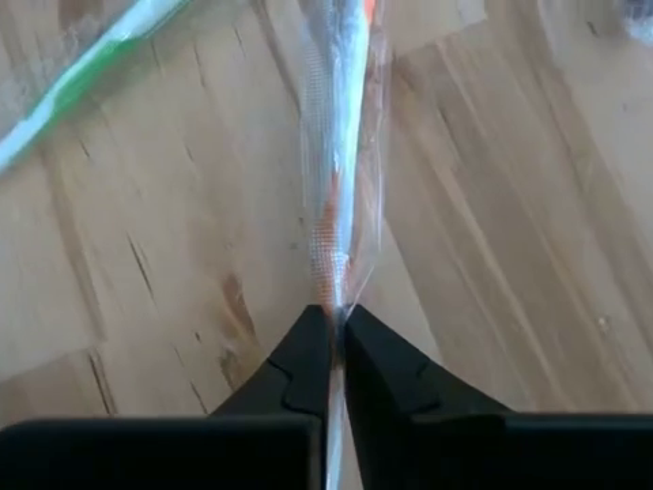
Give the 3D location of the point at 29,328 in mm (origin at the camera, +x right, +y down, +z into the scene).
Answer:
(-79, 22, 112)

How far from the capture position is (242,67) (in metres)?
0.108

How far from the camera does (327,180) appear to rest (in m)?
0.105

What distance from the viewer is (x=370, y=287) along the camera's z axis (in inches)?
4.06

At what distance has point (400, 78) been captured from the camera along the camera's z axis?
10.5 cm

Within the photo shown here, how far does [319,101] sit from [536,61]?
0.050 m

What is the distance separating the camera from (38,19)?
11.5 cm

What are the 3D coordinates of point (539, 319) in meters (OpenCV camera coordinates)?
(0.047, 0.016, 0.101)

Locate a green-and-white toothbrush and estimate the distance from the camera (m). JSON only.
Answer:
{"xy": [27, 129], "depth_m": 0.113}

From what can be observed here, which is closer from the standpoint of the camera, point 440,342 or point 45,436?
point 45,436

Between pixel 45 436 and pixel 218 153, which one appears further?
pixel 218 153

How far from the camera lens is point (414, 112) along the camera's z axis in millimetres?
104

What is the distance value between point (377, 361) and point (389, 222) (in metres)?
0.039

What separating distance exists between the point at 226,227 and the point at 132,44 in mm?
55

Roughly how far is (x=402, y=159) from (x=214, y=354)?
0.065m

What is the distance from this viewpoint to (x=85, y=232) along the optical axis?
111 mm

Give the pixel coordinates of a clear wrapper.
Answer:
(339,150)

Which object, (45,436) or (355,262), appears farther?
(355,262)

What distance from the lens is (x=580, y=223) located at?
0.331ft
